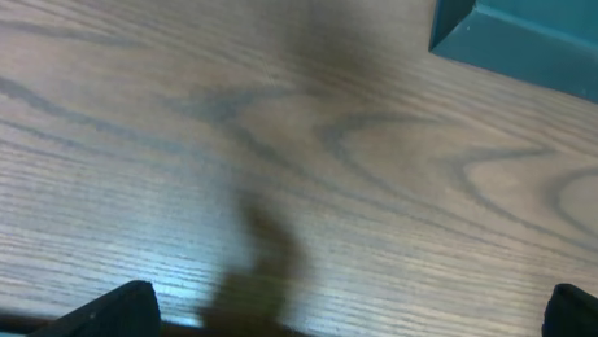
Prompt: how far away is the spot at (244, 110) from the spot at (427, 148)
Give it in inches.
Response: 6.0 inches.

Prompt: the depth at the spot at (420, 198)? Give it in inches.
Response: 13.4 inches.

Prompt: Compute the depth of the spot at (244, 110) in camera coordinates. Give it in inches.
Response: 13.1 inches.

Prompt: What's the spatial distance between the spot at (420, 198) and the spot at (49, 90)? Give it in inches.
Response: 11.4 inches.

Prompt: Would you say the spot at (49, 90) lies more than 8.2 inches from where the camera is?
Response: Yes.

Prompt: How distant is the spot at (157, 68) from the spot at (47, 123)? Give it in inches.
Response: 3.3 inches.

Prompt: Quick one: depth of the spot at (157, 68)? Give it in inches.
Response: 13.0 inches.

